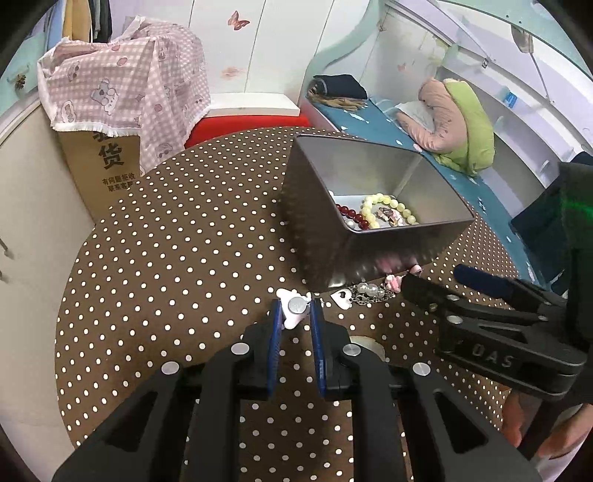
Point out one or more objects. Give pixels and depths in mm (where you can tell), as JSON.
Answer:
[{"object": "white oval stone", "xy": [365, 342]}, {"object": "silver metal tin", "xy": [440, 226], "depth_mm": 138}]

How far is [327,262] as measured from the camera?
133 mm

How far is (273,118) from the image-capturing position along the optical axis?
110.2 centimetres

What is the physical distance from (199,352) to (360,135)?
1.168m

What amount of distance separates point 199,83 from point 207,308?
122.1 cm

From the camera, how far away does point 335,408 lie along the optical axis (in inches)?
4.57

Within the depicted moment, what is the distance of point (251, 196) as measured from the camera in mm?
203

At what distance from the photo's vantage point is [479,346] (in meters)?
0.073

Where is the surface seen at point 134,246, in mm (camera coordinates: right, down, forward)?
(-128, -1, 147)

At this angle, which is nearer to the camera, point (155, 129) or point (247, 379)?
point (247, 379)

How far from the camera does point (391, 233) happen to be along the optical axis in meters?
0.119

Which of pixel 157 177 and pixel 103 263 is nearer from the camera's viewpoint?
pixel 103 263

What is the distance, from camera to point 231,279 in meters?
0.153

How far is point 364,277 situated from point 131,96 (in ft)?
2.458

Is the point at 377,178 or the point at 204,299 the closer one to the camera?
the point at 204,299

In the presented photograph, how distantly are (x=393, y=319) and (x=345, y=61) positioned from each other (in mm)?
1685

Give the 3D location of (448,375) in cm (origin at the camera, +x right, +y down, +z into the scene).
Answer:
(12.6, 10.6, 13.9)

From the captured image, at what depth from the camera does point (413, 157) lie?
0.202 metres
